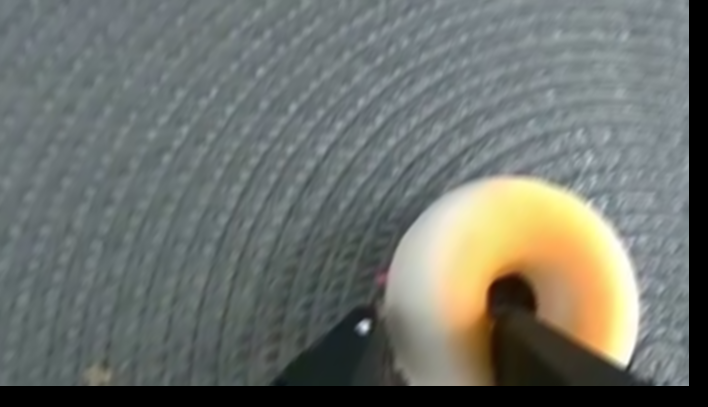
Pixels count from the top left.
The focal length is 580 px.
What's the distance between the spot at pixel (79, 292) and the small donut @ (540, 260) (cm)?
8.5
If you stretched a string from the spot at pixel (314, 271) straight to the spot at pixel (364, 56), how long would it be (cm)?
4.8
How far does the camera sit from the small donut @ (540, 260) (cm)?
10.3
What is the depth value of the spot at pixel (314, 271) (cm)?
11.5
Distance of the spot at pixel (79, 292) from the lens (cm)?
11.1
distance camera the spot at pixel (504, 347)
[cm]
9.6
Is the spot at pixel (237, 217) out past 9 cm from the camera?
Yes
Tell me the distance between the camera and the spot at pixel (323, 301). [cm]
11.3
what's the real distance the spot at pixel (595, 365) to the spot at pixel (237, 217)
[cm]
7.1
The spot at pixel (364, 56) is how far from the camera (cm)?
12.9
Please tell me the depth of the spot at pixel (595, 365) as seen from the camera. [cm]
7.6
